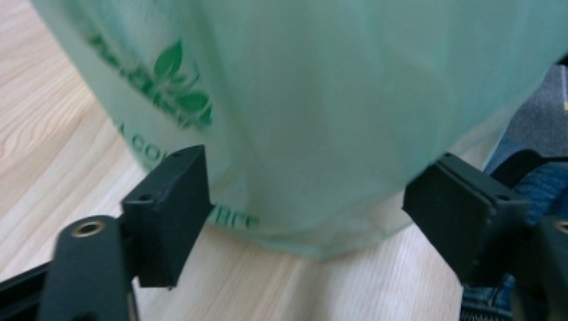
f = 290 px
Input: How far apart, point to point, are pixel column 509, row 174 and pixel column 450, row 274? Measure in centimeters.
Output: 17.2 centimeters
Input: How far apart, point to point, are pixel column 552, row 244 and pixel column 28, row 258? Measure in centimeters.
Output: 21.0 centimeters
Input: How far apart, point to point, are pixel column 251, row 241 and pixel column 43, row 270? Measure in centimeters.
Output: 10.2 centimeters
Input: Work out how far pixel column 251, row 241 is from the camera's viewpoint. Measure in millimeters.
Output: 158 millimeters
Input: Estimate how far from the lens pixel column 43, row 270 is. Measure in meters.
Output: 0.064 meters
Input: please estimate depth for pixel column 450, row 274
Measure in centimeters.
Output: 15.2 centimeters
